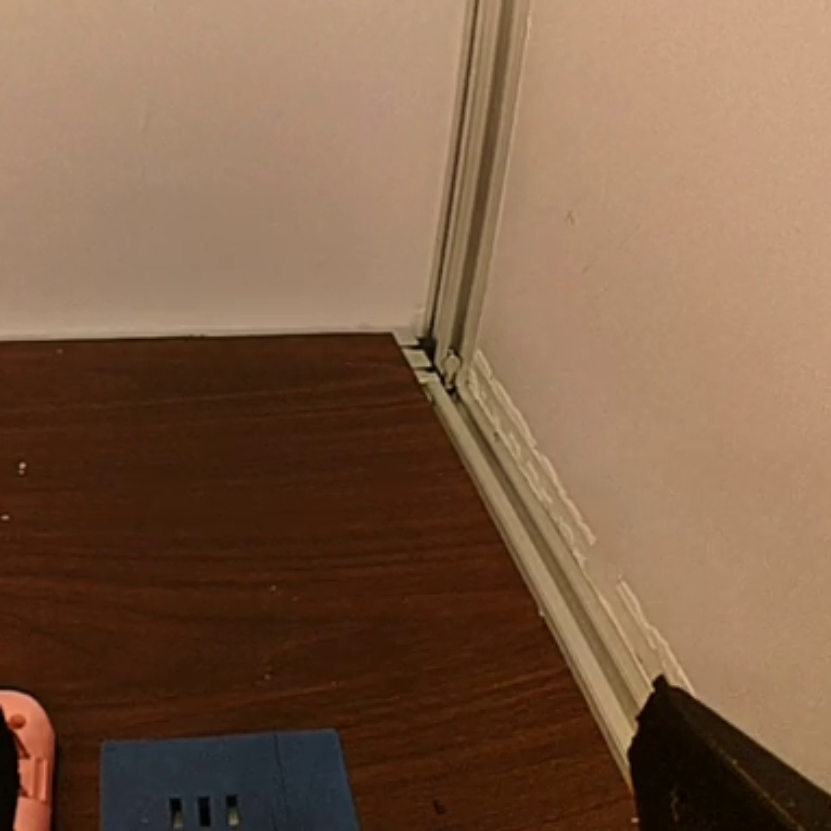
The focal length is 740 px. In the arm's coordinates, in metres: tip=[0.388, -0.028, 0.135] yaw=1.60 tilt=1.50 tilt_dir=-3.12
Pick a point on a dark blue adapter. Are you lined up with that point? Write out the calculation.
Dark blue adapter: at (228, 806)
Where the gripper would land if it went straight down: below the image
Error right in the image: about -0.018 m
Error up in the image: about 0.026 m
Image right, in the arm's axes = (cos(yaw), sin(yaw)) = (cos(1.60), sin(1.60)) = (-0.029, 1.000)
Image up, in the arm's axes = (-sin(yaw), cos(yaw)) = (-1.000, -0.029)
Move = error right * image right + error up * image up = -0.018 * (-0.029, 1.000) + 0.026 * (-1.000, -0.029) = (-0.025, -0.019) m
Goal = tip + move = (0.388, -0.028) + (-0.025, -0.019) = (0.363, -0.047) m
Length of the move = sqrt((-0.025)^2 + (-0.019)^2) = 0.031 m
Lined up (within 0.02 m)? 0.031 >= 0.02, so no
